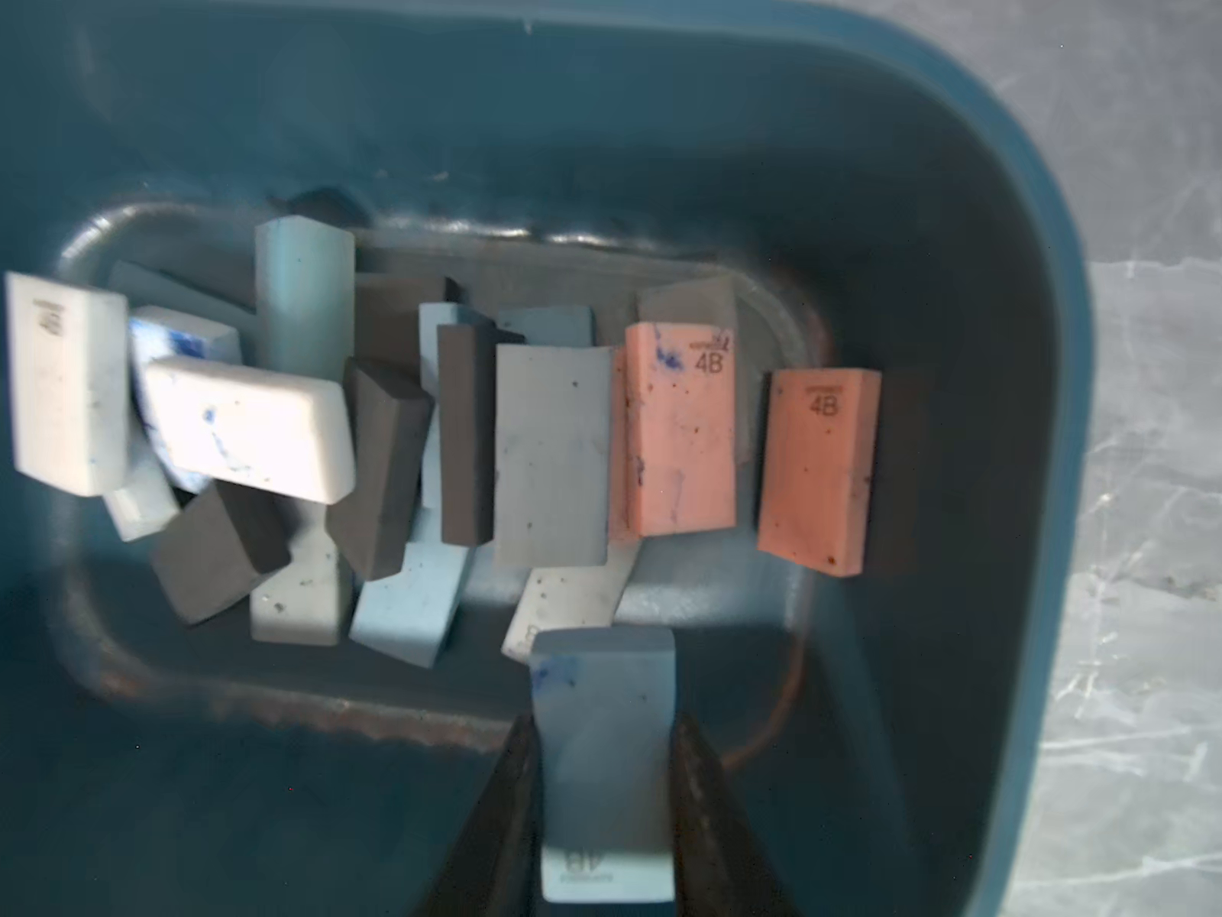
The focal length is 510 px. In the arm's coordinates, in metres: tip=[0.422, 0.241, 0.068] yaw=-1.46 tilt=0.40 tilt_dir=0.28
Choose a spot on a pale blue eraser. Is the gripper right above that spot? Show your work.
Pale blue eraser: pixel (602, 754)
Where the gripper would land: (611, 741)
Error right in the picture: about -0.001 m
Error up in the picture: about 0.003 m
Picture right, in the arm's axes = (cos(yaw), sin(yaw)) = (cos(-1.46), sin(-1.46)) = (0.111, -0.994)
Picture up, in the arm's axes = (-sin(yaw), cos(yaw)) = (0.994, 0.111)
Move = error right * picture right + error up * picture up = -0.001 * (0.111, -0.994) + 0.003 * (0.994, 0.111) = (0.003, 0.001) m
Goal = tip + move = (0.422, 0.241) + (0.003, 0.001) = (0.425, 0.242) m
Length of the move = sqrt(0.003^2 + 0.001^2) = 0.003 m
Lined up (within 0.02 m)? 0.003 < 0.02, so yes
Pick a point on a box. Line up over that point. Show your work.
Box: pixel (1042, 317)
Where the gripper would land: (611, 741)
Error right in the picture: about 0.063 m
Error up in the picture: about 0.070 m
Picture right, in the arm's axes = (cos(yaw), sin(yaw)) = (cos(-1.46), sin(-1.46)) = (0.111, -0.994)
Picture up, in the arm's axes = (-sin(yaw), cos(yaw)) = (0.994, 0.111)
Move = error right * picture right + error up * picture up = 0.063 * (0.111, -0.994) + 0.070 * (0.994, 0.111) = (0.077, -0.055) m
Goal = tip + move = (0.422, 0.241) + (0.077, -0.055) = (0.499, 0.186) m
Length of the move = sqrt(0.077^2 + (-0.055)^2) = 0.095 m
Lined up before moving (within 0.02 m)? 0.095 >= 0.02, so no
